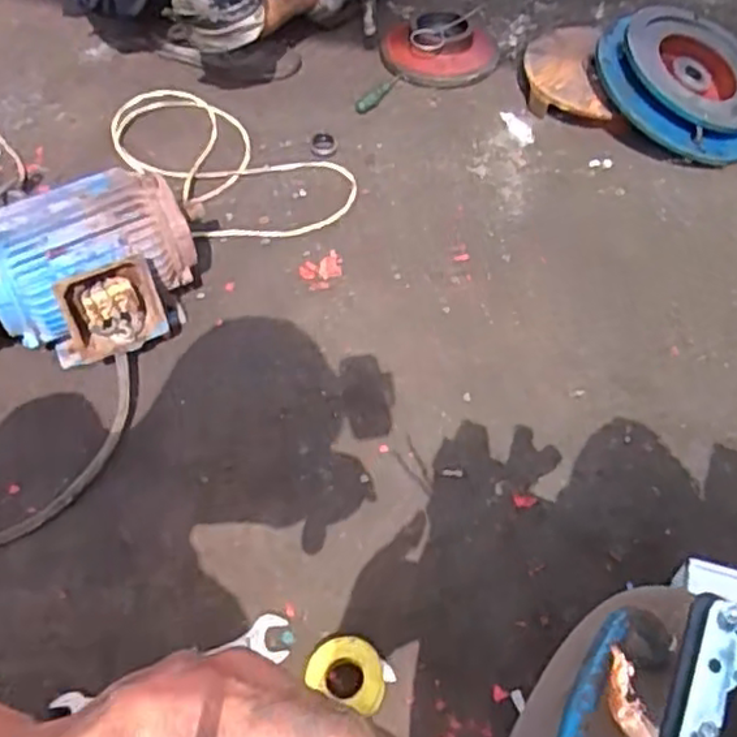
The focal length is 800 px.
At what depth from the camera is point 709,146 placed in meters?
1.20

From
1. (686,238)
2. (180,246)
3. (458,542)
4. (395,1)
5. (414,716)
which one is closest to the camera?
(414,716)

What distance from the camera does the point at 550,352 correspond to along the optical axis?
39.47 inches

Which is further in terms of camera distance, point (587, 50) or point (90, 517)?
point (587, 50)

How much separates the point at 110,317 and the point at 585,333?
58.2 cm

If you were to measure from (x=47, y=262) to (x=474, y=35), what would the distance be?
85.1 centimetres

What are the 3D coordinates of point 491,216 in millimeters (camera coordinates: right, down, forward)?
(180, -221, 1138)

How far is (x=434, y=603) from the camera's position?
2.726 ft

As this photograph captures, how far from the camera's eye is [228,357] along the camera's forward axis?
1001 mm

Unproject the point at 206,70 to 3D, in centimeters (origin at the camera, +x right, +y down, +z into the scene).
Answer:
(-27.8, -50.8, 132.4)

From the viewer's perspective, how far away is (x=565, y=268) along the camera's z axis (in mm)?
1086

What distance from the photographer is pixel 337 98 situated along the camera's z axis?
1.27 metres

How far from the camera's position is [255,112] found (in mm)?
1296

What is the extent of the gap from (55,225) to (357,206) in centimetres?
42.2

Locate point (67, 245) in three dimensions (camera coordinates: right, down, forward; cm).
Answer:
(-34.0, -14.0, 90.4)

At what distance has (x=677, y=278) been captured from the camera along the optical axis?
3.550 feet

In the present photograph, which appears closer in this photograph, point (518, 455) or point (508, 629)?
point (508, 629)

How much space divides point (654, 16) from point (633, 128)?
0.688ft

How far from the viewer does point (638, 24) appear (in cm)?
124.5

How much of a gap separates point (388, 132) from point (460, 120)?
125mm

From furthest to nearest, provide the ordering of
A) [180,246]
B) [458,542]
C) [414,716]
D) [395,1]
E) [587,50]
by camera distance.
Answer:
[395,1]
[587,50]
[180,246]
[458,542]
[414,716]

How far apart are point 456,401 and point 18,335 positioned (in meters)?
0.52

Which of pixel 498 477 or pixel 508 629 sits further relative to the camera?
pixel 498 477
